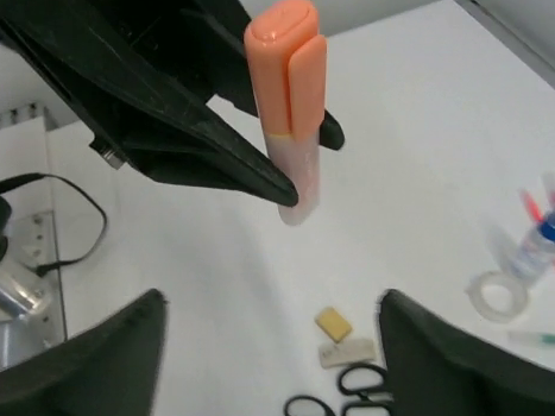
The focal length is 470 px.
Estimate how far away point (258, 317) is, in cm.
50.0
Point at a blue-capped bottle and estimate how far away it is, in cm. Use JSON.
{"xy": [542, 245], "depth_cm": 42.0}
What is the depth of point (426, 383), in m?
0.103
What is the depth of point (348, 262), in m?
0.525
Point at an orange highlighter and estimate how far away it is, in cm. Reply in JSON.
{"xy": [287, 46], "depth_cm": 12.6}
